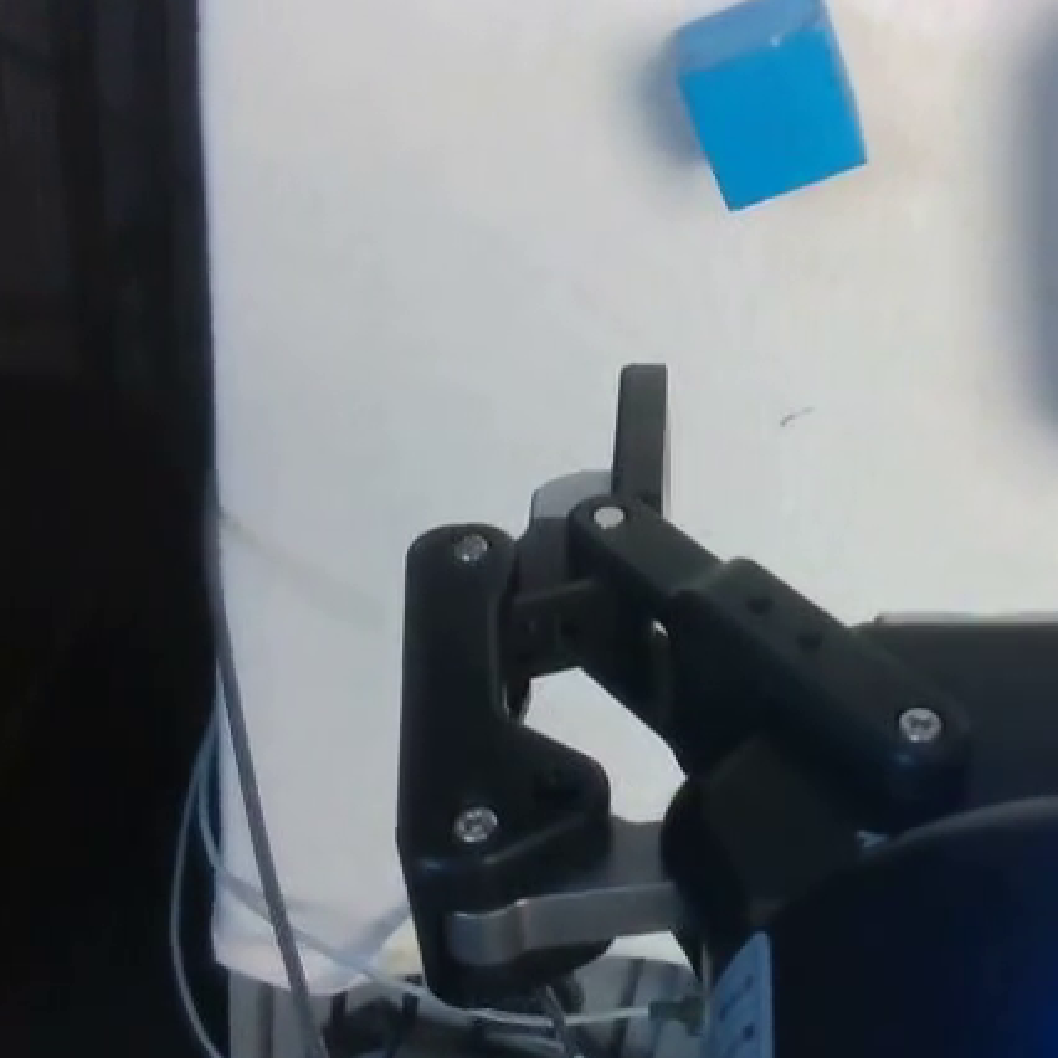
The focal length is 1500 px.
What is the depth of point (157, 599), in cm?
137.4
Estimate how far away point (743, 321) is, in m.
0.591
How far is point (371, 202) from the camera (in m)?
0.560
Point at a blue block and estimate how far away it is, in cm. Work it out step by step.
Location: (763, 80)
Endpoints: (691, 121), (845, 70)
Span in the image = √((845 − 691)² + (121 − 70)²) = 162 px
Real span ≈ 5.1 cm
Distance = focal length × real span ÷ span in the image = 1500 × 5.1 ÷ 162 = 47.2 cm
